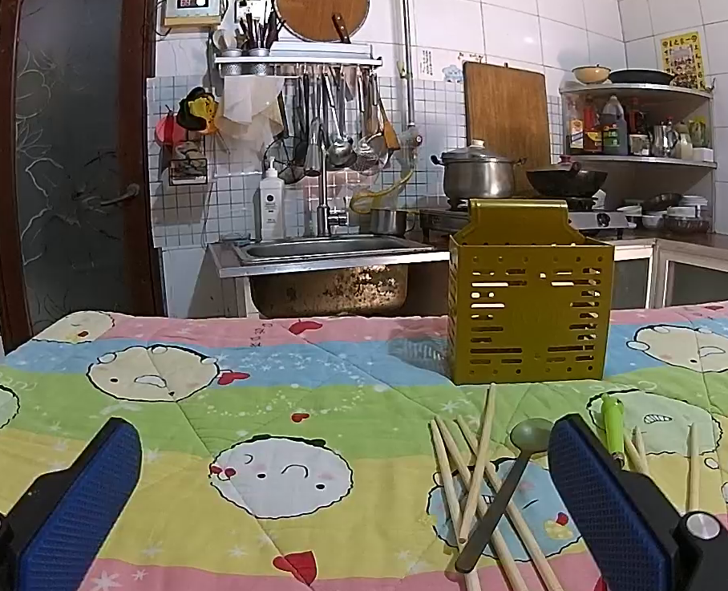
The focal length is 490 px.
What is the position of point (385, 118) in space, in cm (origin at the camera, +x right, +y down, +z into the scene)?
(8.1, -64.2, 172.1)

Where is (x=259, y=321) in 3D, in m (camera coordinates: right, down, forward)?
(-0.134, 0.034, 0.629)

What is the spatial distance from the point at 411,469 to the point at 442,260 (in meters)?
1.034

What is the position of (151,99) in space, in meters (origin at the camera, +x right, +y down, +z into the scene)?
(-0.729, -0.676, 1.500)

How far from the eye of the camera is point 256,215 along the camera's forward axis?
169.5 centimetres

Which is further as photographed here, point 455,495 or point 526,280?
point 526,280

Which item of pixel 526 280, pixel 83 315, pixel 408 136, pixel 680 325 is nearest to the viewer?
pixel 526 280

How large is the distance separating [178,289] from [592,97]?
197.6 cm

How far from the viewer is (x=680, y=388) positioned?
0.386 metres

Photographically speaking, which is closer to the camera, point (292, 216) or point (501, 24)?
point (292, 216)

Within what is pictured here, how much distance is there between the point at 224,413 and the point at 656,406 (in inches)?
14.29

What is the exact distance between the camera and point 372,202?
177.9 cm

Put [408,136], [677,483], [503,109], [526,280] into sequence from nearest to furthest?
[677,483]
[526,280]
[408,136]
[503,109]

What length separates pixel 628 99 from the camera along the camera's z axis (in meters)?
1.931

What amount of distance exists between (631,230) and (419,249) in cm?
106.4

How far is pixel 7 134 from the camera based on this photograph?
1347 mm

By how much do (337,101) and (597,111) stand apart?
4.112 ft

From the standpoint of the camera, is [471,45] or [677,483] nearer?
[677,483]

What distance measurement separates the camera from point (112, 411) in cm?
36.8

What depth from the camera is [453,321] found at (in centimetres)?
46.5

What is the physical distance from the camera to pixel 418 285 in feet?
4.751

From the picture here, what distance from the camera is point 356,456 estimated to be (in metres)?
0.331

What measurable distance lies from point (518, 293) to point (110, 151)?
1552 mm
